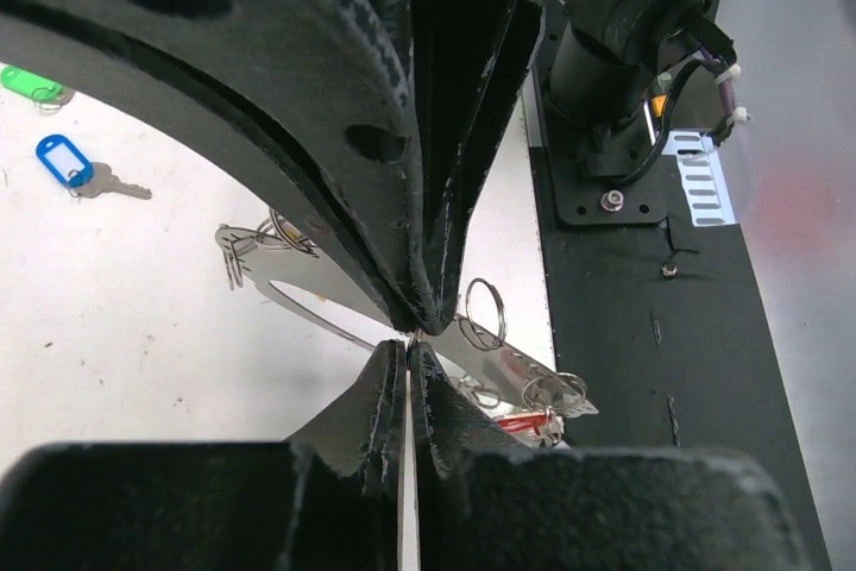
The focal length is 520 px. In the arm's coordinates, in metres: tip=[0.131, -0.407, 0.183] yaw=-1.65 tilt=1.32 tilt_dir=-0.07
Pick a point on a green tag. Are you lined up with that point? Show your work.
Green tag: pixel (31, 89)
Spot straight below the gripper: (409, 353)
Offset right in the picture ≈ -0.273 m
Offset up in the picture ≈ 0.234 m
Picture right, in the arm's axes = (cos(yaw), sin(yaw)) = (cos(-1.65), sin(-1.65)) = (-0.079, -0.997)
Picture up, in the arm's axes = (-sin(yaw), cos(yaw)) = (0.997, -0.079)
Move = offset right · picture right + offset up · picture up = -0.273 · (-0.079, -0.997) + 0.234 · (0.997, -0.079) = (0.255, 0.254) m
New position = tip + move = (0.131, -0.407) + (0.255, 0.254) = (0.386, -0.153) m
Distance to move = √(0.255² + 0.254²) = 0.360 m
Lined up (within 0.02 m)? 0.360 ≥ 0.02, so no
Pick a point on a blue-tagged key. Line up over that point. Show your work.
Blue-tagged key: pixel (60, 155)
Spot straight below the gripper: (409, 353)
Offset right in the picture ≈ -0.242 m
Offset up in the picture ≈ 0.182 m
Picture right, in the arm's axes = (cos(yaw), sin(yaw)) = (cos(-1.65), sin(-1.65)) = (-0.079, -0.997)
Picture up, in the arm's axes = (-sin(yaw), cos(yaw)) = (0.997, -0.079)
Move = offset right · picture right + offset up · picture up = -0.242 · (-0.079, -0.997) + 0.182 · (0.997, -0.079) = (0.201, 0.227) m
New position = tip + move = (0.131, -0.407) + (0.201, 0.227) = (0.332, -0.180) m
Distance to move = √(0.201² + 0.227²) = 0.303 m
Lined up before the move (within 0.02 m)? 0.303 ≥ 0.02, so no
